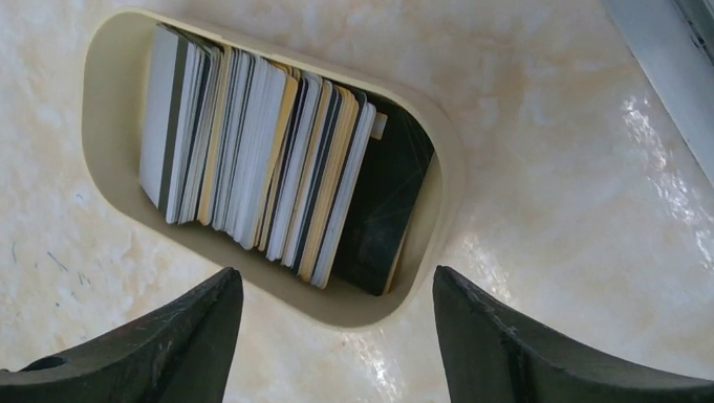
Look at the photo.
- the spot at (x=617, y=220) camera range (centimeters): 17.8
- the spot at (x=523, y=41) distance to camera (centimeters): 17.7
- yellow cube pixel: can't see any yellow cube
